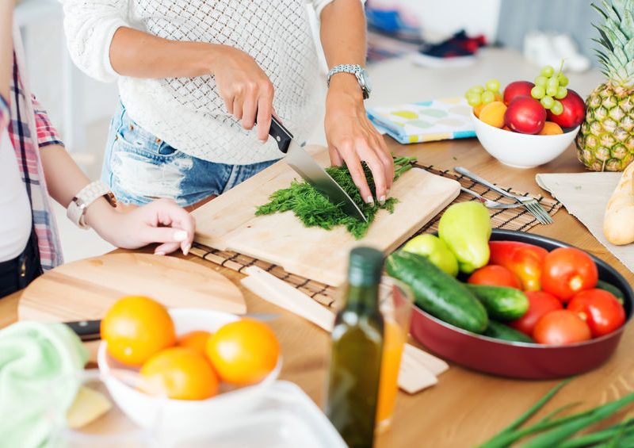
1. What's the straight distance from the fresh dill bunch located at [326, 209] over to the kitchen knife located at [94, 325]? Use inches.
Straight line: 17.5 inches.
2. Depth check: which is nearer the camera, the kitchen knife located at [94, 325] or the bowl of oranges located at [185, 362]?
The bowl of oranges is nearer.
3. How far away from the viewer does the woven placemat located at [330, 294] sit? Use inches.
Close to 57.3 inches.
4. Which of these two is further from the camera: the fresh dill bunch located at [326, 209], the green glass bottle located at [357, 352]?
The fresh dill bunch is further.
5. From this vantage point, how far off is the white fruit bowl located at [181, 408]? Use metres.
Somewhere near 1.070 metres.
